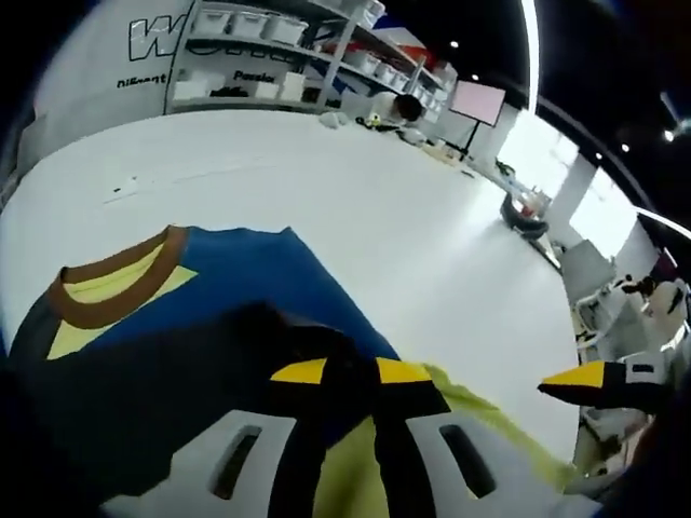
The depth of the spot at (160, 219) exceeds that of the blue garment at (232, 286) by 2.3 cm.
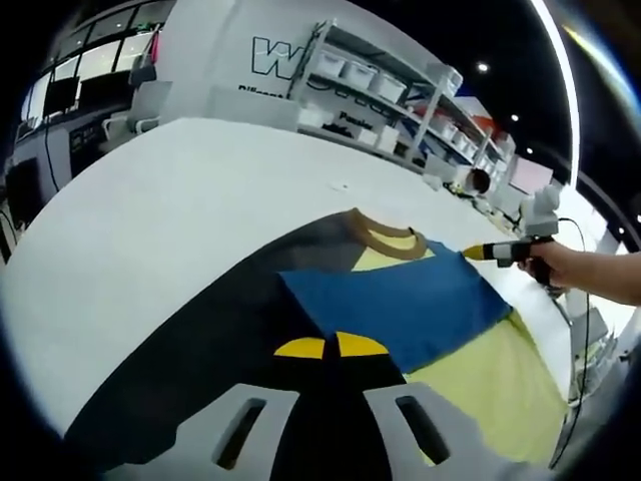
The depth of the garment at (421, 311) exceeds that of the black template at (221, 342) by 7.2 cm.
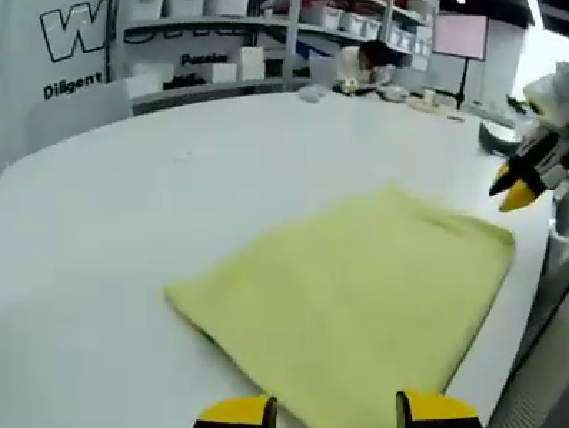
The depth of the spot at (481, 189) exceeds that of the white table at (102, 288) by 23.9 cm.
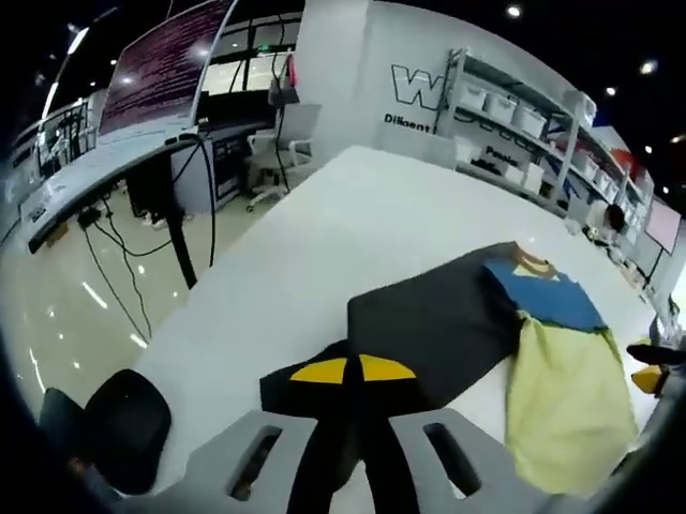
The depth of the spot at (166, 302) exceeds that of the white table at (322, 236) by 70.3 cm.
